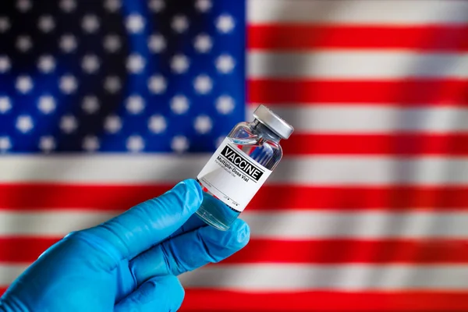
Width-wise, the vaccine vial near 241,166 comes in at three centimetres.
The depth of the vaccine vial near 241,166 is twenty-five centimetres.
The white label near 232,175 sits twenty-five centimetres from the camera.
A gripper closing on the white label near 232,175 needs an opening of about three centimetres.
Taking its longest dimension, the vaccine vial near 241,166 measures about six centimetres.
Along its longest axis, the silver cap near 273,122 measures two centimetres.
